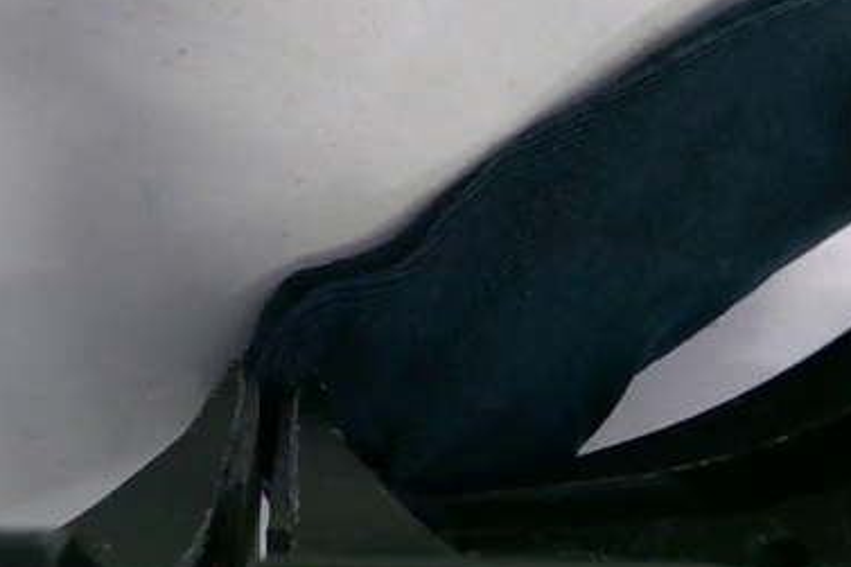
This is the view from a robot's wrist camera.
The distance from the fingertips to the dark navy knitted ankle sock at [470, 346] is 1.6 inches.
